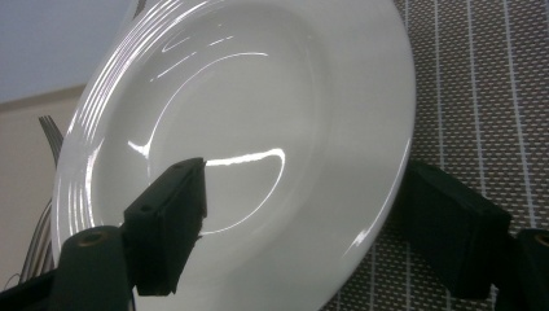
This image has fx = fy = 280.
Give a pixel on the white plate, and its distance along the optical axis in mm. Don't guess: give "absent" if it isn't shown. (259, 130), 155 mm
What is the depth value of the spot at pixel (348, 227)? Somewhere near 92 mm.
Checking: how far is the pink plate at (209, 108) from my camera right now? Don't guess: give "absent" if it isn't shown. absent
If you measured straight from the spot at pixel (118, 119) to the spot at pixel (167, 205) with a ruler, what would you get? Around 150 mm, point to point.
